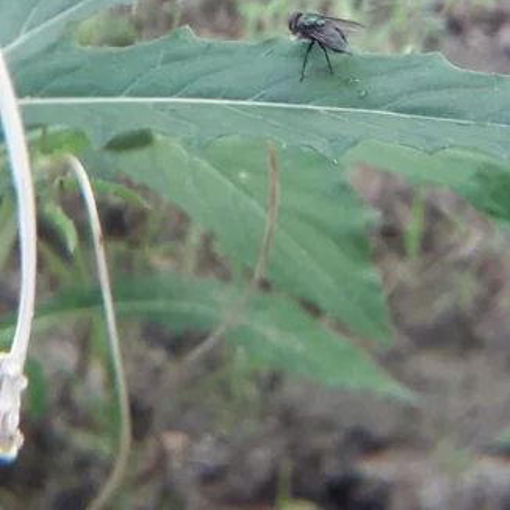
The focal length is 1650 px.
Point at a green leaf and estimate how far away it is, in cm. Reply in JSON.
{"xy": [251, 330], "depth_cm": 24.1}
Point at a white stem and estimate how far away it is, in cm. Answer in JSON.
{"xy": [113, 340], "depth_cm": 21.1}
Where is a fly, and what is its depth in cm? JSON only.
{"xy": [321, 33], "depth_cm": 20.5}
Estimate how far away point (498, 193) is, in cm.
22.2
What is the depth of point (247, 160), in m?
0.220
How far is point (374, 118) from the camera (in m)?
0.186
